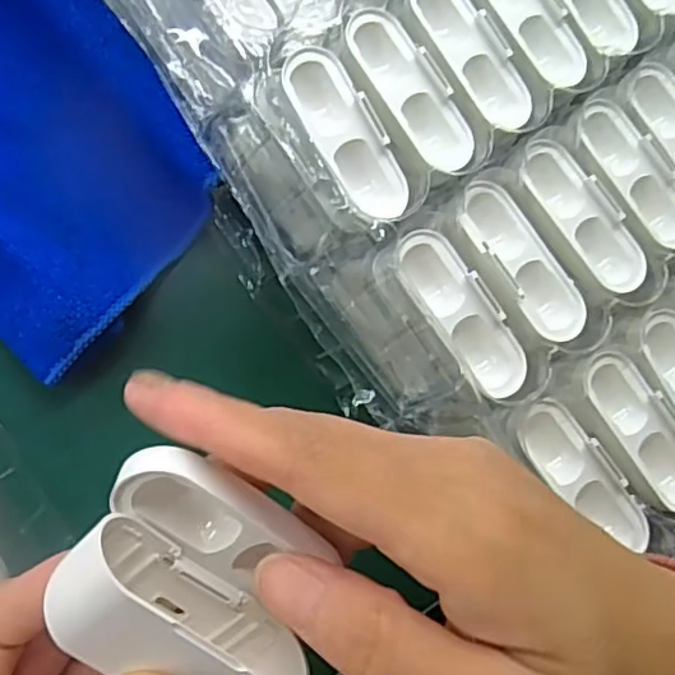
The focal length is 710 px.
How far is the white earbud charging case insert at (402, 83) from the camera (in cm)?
25.9
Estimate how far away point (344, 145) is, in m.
0.244
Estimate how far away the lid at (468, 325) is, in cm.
25.2
